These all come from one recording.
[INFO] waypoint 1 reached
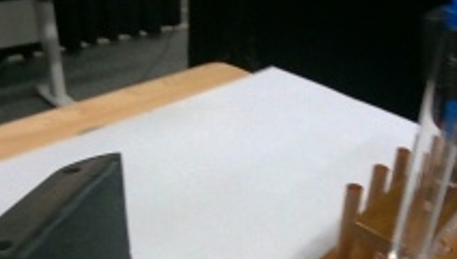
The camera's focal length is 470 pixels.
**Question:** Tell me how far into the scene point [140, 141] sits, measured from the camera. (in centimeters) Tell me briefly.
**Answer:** Depth: 44.3 centimeters.

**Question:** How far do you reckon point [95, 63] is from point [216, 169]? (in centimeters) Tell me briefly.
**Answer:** I'd say 195.4 centimeters.

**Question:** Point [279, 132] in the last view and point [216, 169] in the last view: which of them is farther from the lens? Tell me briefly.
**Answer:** Point [279, 132] in the last view is the more distant one.

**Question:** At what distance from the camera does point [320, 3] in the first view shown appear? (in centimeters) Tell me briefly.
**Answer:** Estimated at 116.1 centimeters.

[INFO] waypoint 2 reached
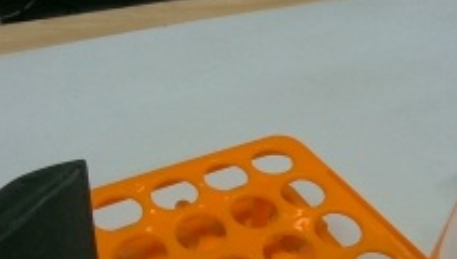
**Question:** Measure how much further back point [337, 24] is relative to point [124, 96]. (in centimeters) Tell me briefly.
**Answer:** 12.1 centimeters, approximately.

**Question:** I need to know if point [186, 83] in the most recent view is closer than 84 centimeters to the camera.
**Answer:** Yes.

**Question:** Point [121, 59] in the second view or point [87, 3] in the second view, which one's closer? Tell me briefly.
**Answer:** point [121, 59] in the second view

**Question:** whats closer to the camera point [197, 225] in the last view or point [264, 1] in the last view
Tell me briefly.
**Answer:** Closer: point [197, 225] in the last view

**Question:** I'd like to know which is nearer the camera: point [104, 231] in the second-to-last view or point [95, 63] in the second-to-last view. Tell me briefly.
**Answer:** Pretty sure it's point [104, 231] in the second-to-last view.

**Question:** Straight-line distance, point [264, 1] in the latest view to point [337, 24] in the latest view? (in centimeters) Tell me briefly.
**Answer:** Roughly 11.7 centimeters in a straight line.

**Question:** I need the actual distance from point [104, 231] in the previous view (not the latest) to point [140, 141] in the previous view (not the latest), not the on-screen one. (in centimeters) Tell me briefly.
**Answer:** It's about 36.2 centimeters.

